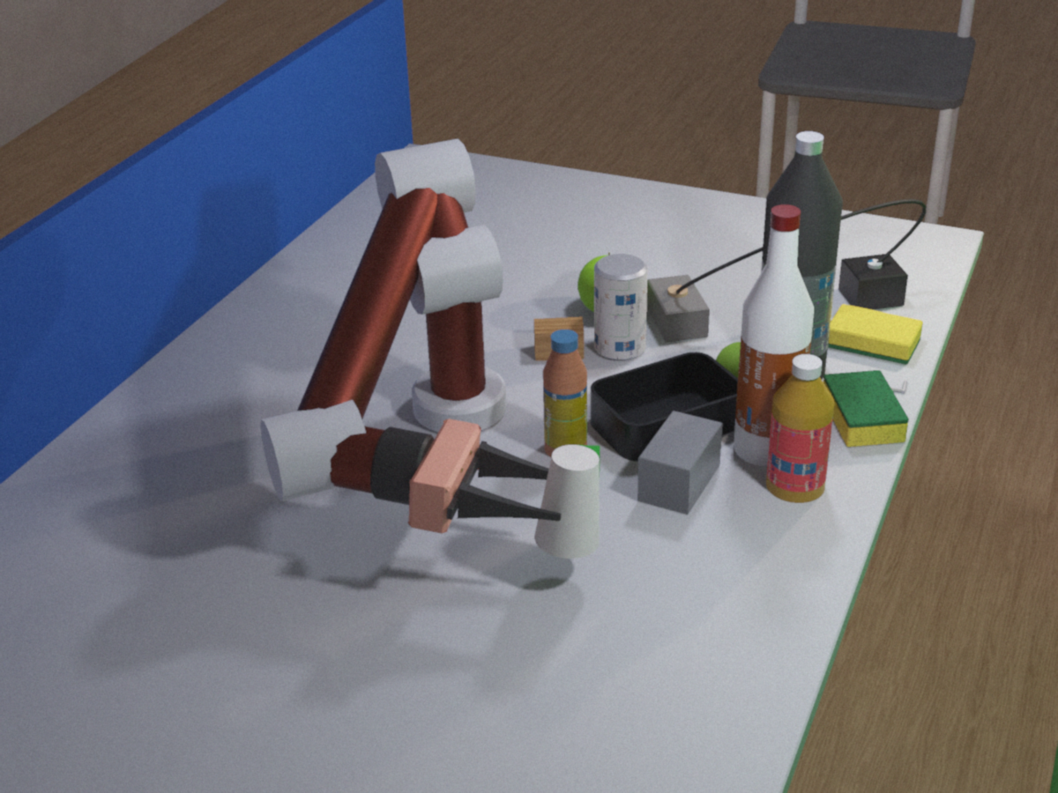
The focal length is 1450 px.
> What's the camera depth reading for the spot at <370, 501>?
The spot at <370, 501> lies at roughly 5.3 feet from the camera.
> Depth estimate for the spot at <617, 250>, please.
The spot at <617, 250> is at a depth of 6.8 feet.
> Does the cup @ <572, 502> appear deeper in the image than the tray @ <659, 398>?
No
